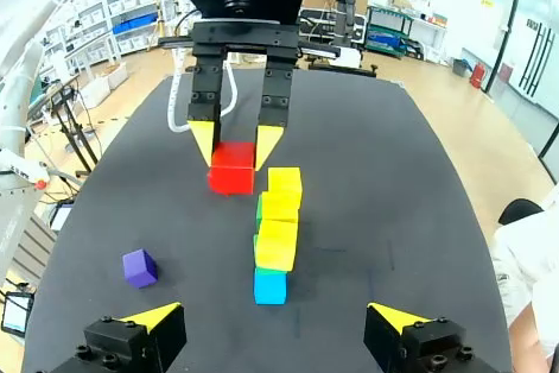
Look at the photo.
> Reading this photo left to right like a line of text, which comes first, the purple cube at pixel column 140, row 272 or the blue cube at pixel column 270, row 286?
the purple cube
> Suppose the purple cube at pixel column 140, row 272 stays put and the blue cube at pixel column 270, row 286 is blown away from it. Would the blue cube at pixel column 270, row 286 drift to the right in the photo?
yes
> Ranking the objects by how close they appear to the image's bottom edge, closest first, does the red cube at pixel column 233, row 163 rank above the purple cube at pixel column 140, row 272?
no
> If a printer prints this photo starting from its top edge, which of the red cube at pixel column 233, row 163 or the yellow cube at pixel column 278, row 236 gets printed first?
the red cube
